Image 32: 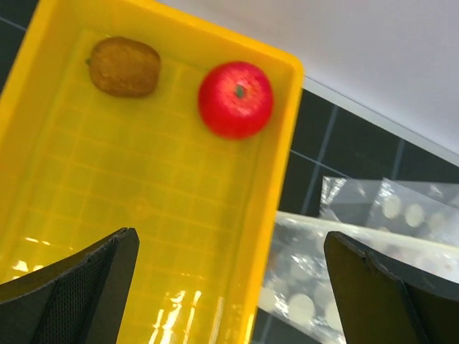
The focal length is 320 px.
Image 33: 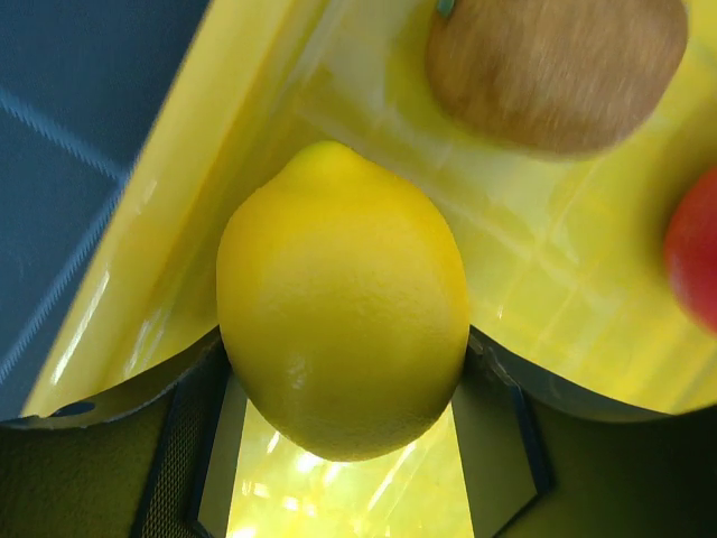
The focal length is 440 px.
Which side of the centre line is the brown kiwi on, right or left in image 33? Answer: right
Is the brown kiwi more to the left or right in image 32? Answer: left
